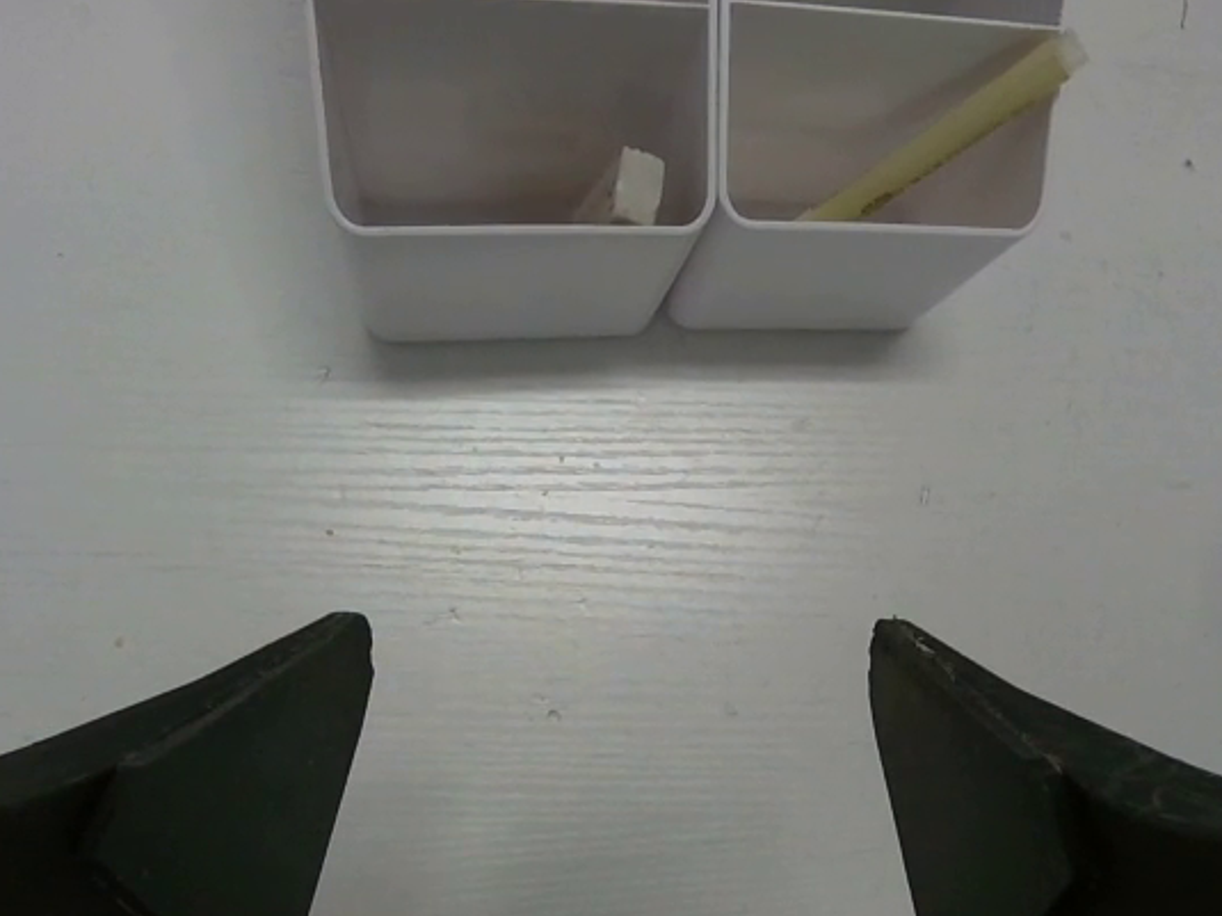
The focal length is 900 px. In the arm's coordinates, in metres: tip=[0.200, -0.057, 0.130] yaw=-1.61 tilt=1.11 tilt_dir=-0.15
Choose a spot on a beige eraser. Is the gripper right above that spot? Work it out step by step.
Beige eraser: at (626, 186)
Where the gripper would land: (538, 678)
Error right in the image ≈ 0.010 m
Error up in the image ≈ 0.118 m
Image right, in the arm's axes = (cos(yaw), sin(yaw)) = (cos(-1.61), sin(-1.61)) = (-0.039, -0.999)
Image up, in the arm's axes = (-sin(yaw), cos(yaw)) = (0.999, -0.039)
Move = error right × image right + error up × image up = 0.010 × (-0.039, -0.999) + 0.118 × (0.999, -0.039) = (0.117, -0.015) m
Target = tip + move = (0.200, -0.057) + (0.117, -0.015) = (0.317, -0.072) m
Distance to move = √(0.117² + (-0.015)²) = 0.118 m
Lined up (within 0.02 m)? 0.118 ≥ 0.02, so no
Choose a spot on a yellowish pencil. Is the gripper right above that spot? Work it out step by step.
Yellowish pencil: at (939, 135)
Where the gripper would land: (538, 678)
Error right in the image ≈ 0.097 m
Error up in the image ≈ 0.146 m
Image right, in the arm's axes = (cos(yaw), sin(yaw)) = (cos(-1.61), sin(-1.61)) = (-0.039, -0.999)
Image up, in the arm's axes = (-sin(yaw), cos(yaw)) = (0.999, -0.039)
Move = error right × image right + error up × image up = 0.097 × (-0.039, -0.999) + 0.146 × (0.999, -0.039) = (0.142, -0.103) m
Target = tip + move = (0.200, -0.057) + (0.142, -0.103) = (0.342, -0.160) m
Distance to move = √(0.142² + (-0.103)²) = 0.175 m
Lined up (within 0.02 m)? 0.175 ≥ 0.02, so no
